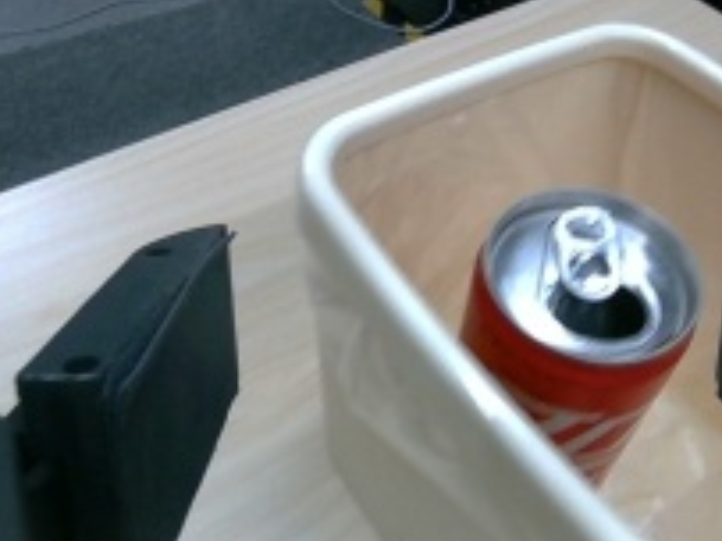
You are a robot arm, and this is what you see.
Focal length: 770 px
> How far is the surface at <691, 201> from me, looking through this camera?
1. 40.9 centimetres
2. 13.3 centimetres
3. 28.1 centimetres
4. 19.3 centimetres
3
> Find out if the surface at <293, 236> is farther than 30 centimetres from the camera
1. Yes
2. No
1
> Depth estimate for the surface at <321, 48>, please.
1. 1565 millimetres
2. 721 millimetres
1
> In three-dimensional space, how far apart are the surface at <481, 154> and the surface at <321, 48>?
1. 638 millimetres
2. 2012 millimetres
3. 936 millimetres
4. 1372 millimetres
4
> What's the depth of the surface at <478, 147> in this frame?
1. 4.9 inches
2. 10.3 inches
2
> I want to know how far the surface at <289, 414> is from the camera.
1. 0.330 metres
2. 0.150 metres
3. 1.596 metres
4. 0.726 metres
1
